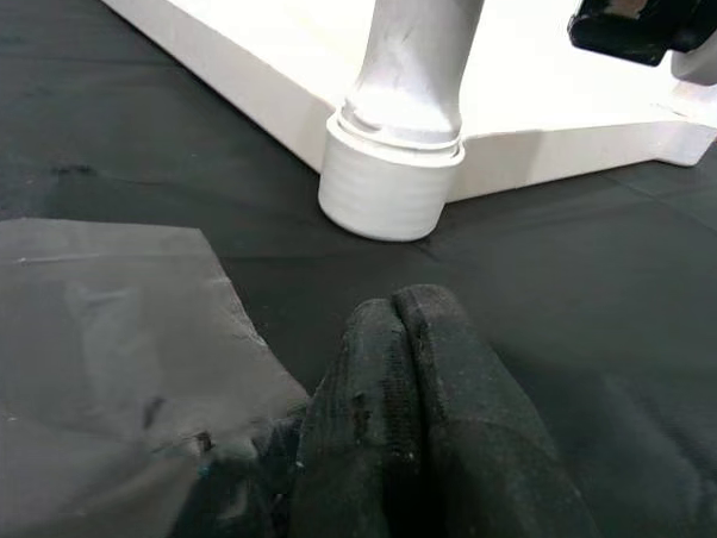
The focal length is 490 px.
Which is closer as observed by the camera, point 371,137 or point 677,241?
point 371,137

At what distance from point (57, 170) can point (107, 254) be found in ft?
0.227

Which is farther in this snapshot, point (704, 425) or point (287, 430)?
point (704, 425)

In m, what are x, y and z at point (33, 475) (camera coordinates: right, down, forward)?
(-0.055, 0.035, 0.083)

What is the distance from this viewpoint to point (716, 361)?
7.00 inches

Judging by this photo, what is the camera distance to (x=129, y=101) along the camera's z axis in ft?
0.818

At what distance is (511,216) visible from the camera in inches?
9.36

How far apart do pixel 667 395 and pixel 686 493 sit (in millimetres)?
39

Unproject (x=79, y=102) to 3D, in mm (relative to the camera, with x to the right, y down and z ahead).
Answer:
(-135, -81, 236)

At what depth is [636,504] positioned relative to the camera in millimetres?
118

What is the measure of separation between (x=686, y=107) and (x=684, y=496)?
1.284 feet

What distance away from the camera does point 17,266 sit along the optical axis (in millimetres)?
120

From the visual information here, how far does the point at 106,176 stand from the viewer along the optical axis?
0.186 m

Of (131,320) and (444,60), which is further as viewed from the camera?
(444,60)

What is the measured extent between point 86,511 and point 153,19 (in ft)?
1.076

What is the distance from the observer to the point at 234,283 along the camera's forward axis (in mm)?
146

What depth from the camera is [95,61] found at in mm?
287

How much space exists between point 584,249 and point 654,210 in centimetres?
10.7

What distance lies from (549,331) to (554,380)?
2.7 centimetres

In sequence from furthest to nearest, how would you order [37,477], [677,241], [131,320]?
[677,241] > [131,320] > [37,477]

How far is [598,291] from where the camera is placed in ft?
0.669

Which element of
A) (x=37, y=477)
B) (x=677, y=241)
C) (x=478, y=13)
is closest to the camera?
(x=37, y=477)

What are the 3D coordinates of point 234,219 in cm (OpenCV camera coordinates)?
(-4.6, -1.8, 18.2)
